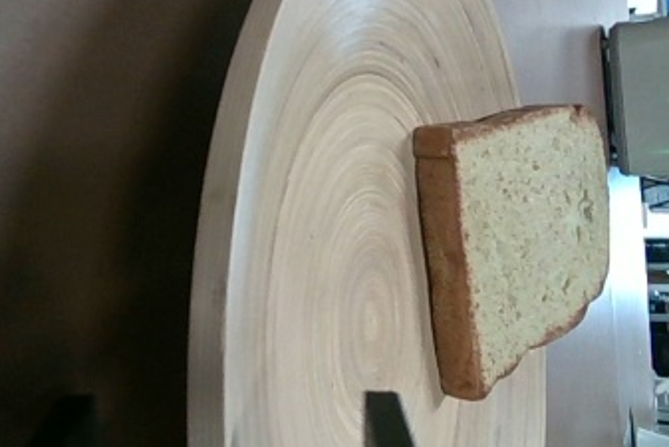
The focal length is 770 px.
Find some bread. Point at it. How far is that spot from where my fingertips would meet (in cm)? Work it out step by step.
Where the fingertips would meet: at (231, 431), depth ≈ 16.4 cm
Bread: at (515, 191), depth ≈ 34.1 cm
Ahead = object depth − fingertip depth = 34.1 − 16.4 = 17.7 cm
Right of the fingertips ≈ 11.4 cm
Down from the fingertips ≈ -3.9 cm
Straight-line distance = √(ahead² + right² + down²) = √(17.7² + 11.4² + (-3.9)²) = 21.4 cm
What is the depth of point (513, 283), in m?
0.340
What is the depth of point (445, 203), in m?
0.316
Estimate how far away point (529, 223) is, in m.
0.348
